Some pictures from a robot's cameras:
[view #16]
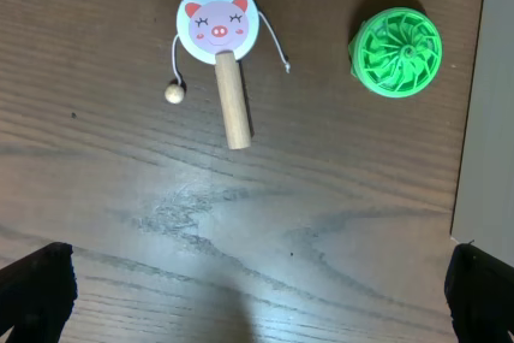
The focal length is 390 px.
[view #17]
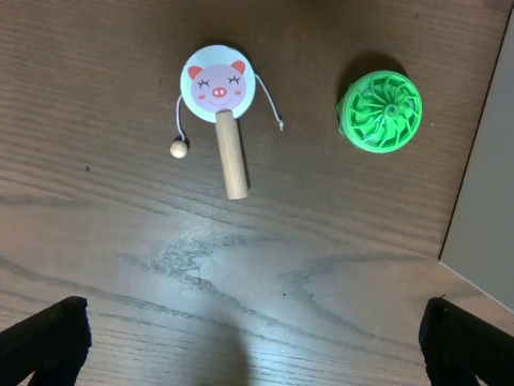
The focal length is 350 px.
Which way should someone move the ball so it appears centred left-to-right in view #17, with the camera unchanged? right
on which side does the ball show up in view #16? left
